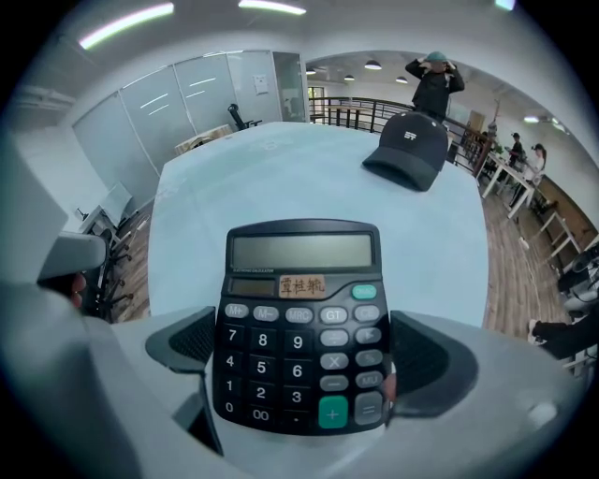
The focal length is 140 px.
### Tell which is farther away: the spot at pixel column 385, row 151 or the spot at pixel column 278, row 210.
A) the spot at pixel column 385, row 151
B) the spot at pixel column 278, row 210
A

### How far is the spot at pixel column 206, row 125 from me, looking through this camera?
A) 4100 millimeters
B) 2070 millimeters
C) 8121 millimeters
B

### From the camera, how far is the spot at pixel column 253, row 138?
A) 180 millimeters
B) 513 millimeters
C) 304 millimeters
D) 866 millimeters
B

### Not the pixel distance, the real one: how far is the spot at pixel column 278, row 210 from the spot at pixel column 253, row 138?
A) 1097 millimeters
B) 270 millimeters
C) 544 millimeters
C

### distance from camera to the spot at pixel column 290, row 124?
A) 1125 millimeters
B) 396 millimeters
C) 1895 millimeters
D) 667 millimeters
D

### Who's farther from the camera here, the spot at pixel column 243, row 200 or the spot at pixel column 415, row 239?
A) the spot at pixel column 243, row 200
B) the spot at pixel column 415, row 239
A

